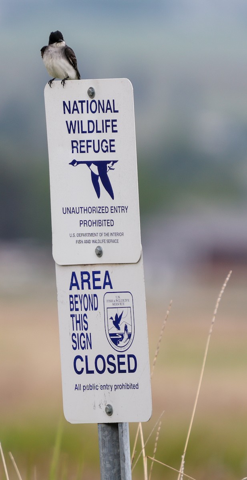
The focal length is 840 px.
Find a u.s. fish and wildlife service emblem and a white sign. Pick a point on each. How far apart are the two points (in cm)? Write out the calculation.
U.s. fish and wildlife service emblem: at (119, 319), depth ≈ 174.6 cm
White sign: at (92, 172), depth ≈ 173.6 cm
Gap across the image ≈ 31.0 cm
Depth gap = 174.6 - 173.6 = 1.0 cm
Distance = sqrt(gap across the image^2 + depth gap^2) = sqrt(31.0^2 + 1.0^2) = 31.0 cm
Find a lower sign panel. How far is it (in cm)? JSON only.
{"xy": [103, 343], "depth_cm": 175.2}
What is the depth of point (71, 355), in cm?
176.2
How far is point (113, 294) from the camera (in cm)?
173.9
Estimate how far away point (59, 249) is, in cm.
174.2
